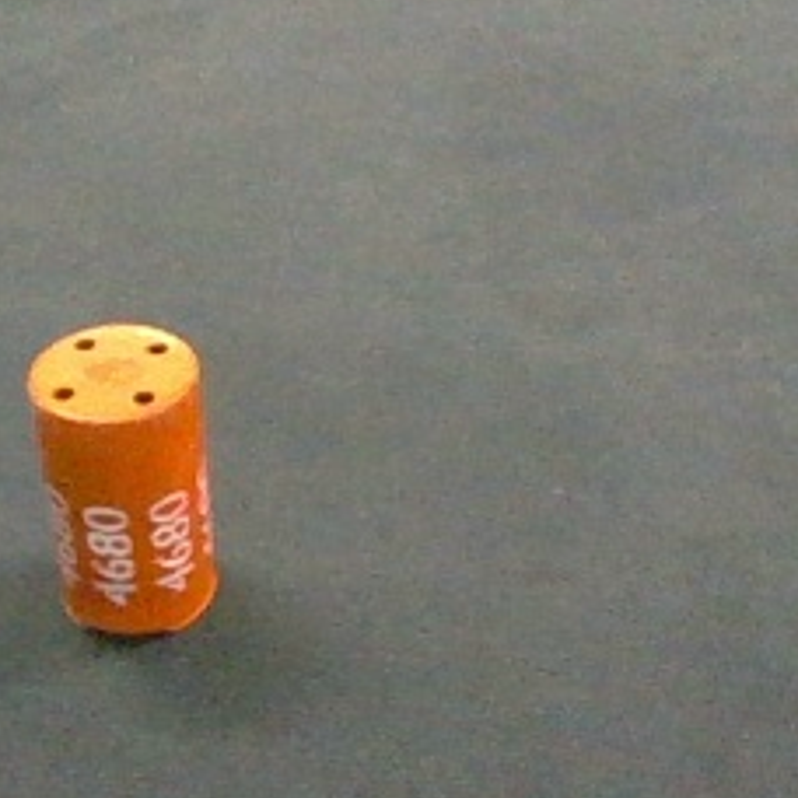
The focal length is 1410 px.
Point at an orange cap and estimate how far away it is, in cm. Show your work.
Position in the image: (127, 477)
Edges: (108, 323), (137, 633)
Apparent span = √((137 − 108)² + (633 − 323)²) = 311 px
True span ≈ 8.7 cm
Depth = focal length × true span / apparent span = 1410 × 8.7 / 311 = 39.4 cm
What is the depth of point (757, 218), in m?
0.641
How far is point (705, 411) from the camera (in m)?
0.502
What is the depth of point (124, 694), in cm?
38.2
